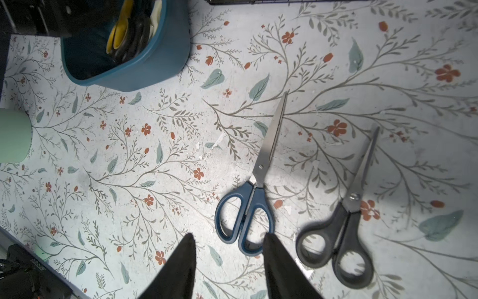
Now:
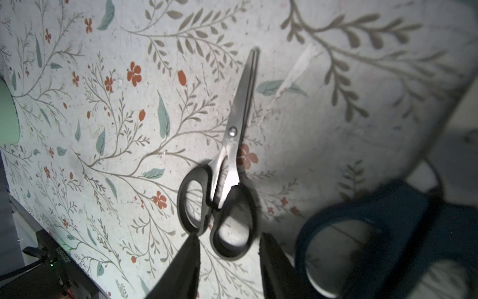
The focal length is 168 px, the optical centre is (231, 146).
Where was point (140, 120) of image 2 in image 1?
[145, 153]
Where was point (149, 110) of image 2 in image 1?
[152, 148]
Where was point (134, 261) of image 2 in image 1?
[119, 250]
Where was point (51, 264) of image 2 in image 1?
[26, 272]
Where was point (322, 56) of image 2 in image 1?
[227, 136]
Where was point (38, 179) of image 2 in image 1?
[34, 193]
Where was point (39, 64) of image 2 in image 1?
[73, 111]
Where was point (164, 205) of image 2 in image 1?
[151, 203]
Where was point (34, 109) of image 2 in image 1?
[55, 138]
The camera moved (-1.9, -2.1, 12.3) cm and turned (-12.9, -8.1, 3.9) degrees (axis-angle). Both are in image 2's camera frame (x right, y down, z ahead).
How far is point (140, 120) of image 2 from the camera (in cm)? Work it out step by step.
Match in image 1: (145, 153)
Lens distortion: small
With the camera's turn undone = (145, 153) rotated by (12.9, 8.1, -3.9) degrees = (172, 120)
Disparity in x = 172 - 140 = 32 px
Pixels from centre = 172 - 231 = -59 px
Depth = (focal length * move right - pixels from centre * move ahead) / disparity = (168 * (-1.9) - (-59) * 12.3) / 32 = (-319.2 - (-725.7)) / 32 = 406.5 / 32 = 12.7 cm
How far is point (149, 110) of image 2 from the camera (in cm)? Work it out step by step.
Match in image 1: (152, 148)
Lens distortion: small
With the camera's turn undone = (152, 148) rotated by (12.9, 8.1, -3.9) degrees = (177, 115)
Disparity in x = 177 - 149 = 28 px
Pixels from centre = 177 - 231 = -54 px
Depth = (focal length * move right - pixels from centre * move ahead) / disparity = (168 * (-1.9) - (-54) * 12.3) / 28 = (-319.2 - (-664.2)) / 28 = 345 / 28 = 12.3 cm
